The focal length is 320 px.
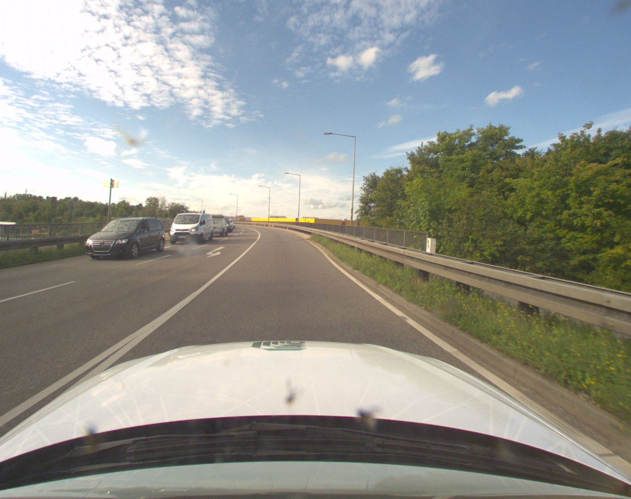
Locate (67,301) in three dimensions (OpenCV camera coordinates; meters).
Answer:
(-4.71, 0.99, 5.71)

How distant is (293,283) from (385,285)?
80.8 inches

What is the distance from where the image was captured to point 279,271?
378 inches

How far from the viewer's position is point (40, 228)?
14.3m

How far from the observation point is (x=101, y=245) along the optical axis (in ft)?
37.0

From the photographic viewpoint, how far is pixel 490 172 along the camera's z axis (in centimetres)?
2438

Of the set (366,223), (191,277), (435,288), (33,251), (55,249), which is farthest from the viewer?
(366,223)

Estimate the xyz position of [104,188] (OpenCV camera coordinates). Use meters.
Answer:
(-11.17, -3.15, 15.61)

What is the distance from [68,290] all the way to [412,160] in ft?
77.8

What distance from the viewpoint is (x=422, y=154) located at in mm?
24832

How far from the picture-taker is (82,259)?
37.7 ft

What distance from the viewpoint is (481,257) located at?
12080 millimetres

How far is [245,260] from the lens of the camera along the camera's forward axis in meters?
12.0

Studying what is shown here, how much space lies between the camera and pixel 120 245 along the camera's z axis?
11.4 m

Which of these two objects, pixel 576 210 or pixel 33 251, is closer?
pixel 33 251

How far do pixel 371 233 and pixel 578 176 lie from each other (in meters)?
10.8

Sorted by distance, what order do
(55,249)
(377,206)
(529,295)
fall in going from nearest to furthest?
(529,295), (55,249), (377,206)

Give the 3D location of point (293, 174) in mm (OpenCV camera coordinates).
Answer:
(-3725, -11900, 51193)

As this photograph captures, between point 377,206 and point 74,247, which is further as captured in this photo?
point 377,206

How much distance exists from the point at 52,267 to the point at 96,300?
18.2ft

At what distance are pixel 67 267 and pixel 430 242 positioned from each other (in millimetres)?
12443

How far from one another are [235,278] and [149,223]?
7670 millimetres

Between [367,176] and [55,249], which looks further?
[367,176]
